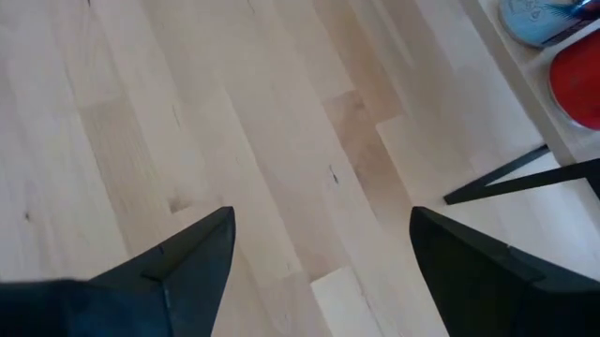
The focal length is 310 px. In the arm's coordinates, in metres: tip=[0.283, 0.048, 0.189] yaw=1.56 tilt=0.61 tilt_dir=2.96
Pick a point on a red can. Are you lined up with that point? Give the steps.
Red can: at (576, 64)
Going straight down, the gripper lands at: (286, 235)
Gap right in the image ≈ 0.173 m
Gap up in the image ≈ 0.105 m
Image right, in the arm's axes = (cos(yaw), sin(yaw)) = (cos(1.56), sin(1.56)) = (0.011, 1.000)
Image up, in the arm's axes = (-sin(yaw), cos(yaw)) = (-1.000, 0.011)
Move = gap right × image right + gap up × image up = 0.173 × (0.011, 1.000) + 0.105 × (-1.000, 0.011) = (-0.103, 0.174) m
New position = tip + move = (0.283, 0.048) + (-0.103, 0.174) = (0.180, 0.222) m
Length of the move = √((-0.103)² + 0.174²) = 0.202 m
Lined up (within 0.02 m)? 0.202 ≥ 0.02, so no
